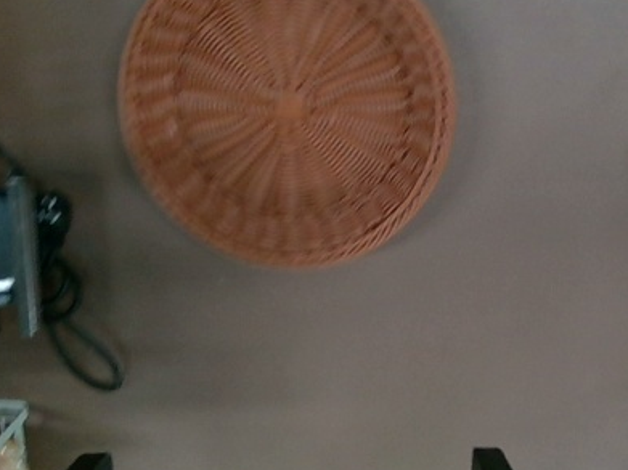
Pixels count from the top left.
Operator: Say which is more distant from the camera: point (476, 21) or point (39, 401).
Robot: Point (39, 401).
Operator: Looking at this photo, what's the depth of point (357, 207) (centimeters)?
Robot: 59.5 centimeters.
Operator: Which is nearer to us in this shot, point (508, 21) or point (199, 409)?
Robot: Point (508, 21).
Operator: Which is nearer in depth, point (617, 153) or point (260, 441)?
Robot: Point (617, 153).
